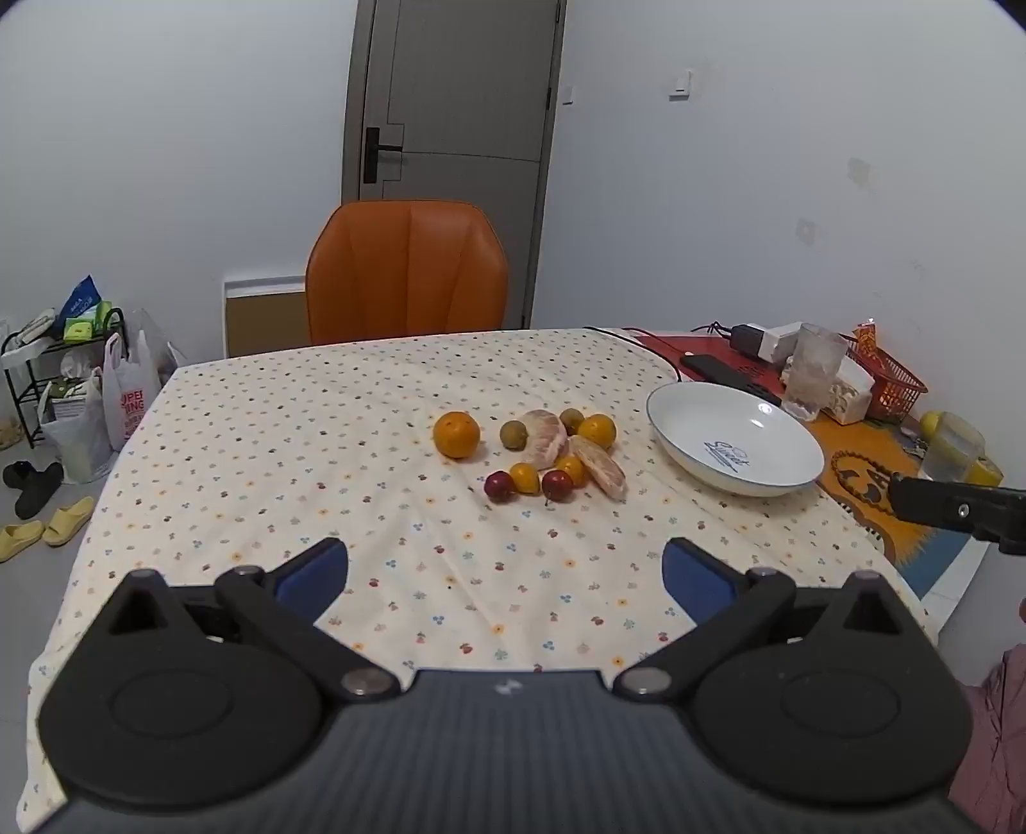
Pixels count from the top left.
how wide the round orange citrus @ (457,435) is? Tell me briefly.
That'd be about 4.2 centimetres.
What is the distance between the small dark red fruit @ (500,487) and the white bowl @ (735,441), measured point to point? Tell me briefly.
The distance is about 29.2 centimetres.
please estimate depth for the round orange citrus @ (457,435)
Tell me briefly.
Estimated at 42.1 centimetres.
